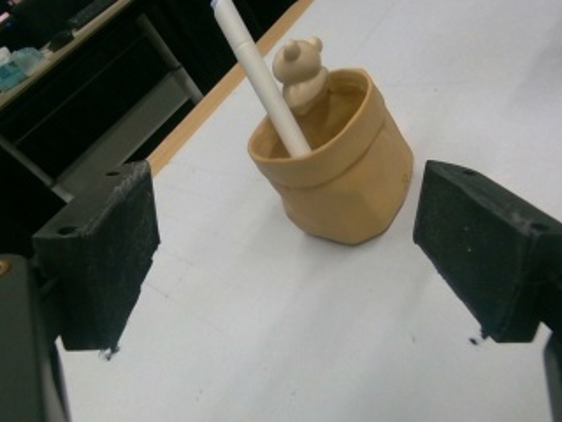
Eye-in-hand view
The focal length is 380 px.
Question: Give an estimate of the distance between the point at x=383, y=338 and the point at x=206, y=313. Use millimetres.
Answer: 116 mm

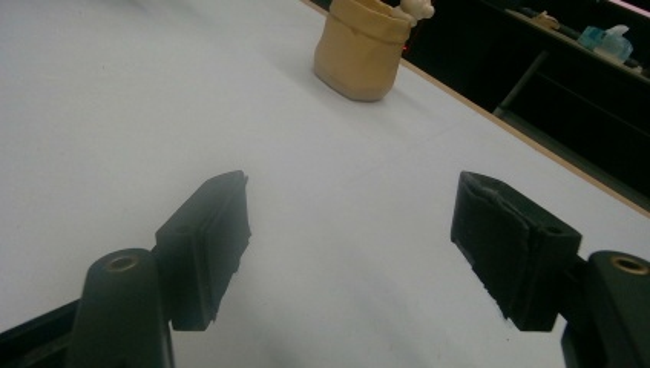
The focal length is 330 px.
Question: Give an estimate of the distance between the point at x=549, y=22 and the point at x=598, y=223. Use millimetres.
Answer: 1103 mm

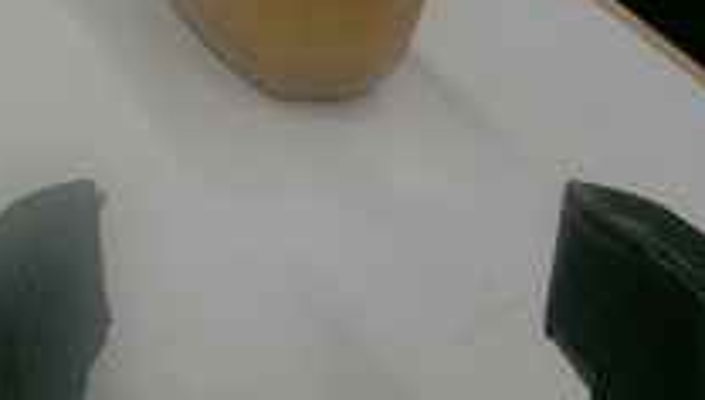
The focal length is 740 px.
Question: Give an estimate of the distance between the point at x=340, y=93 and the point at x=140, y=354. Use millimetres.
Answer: 119 mm

